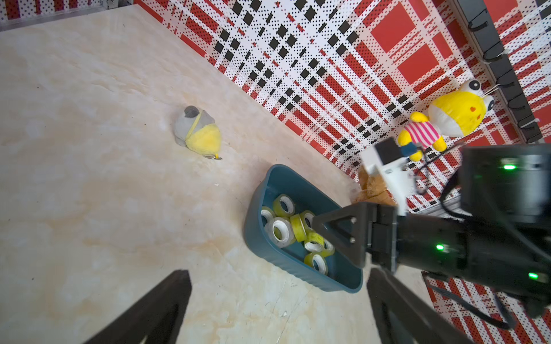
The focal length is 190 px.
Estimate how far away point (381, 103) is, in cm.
58.0
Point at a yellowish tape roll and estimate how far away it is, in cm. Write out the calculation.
Position in the image: (314, 261)
Endpoints: (306, 255), (328, 268)
Span in the image = sqrt((328 - 306)^2 + (268 - 255)^2) = 26 px
Physical span: about 5.2 cm
Distance from the camera = focal length * physical span / span in the image = 190 * 5.2 / 26 = 38.0 cm
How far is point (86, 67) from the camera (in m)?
0.29
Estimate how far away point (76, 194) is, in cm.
21.4
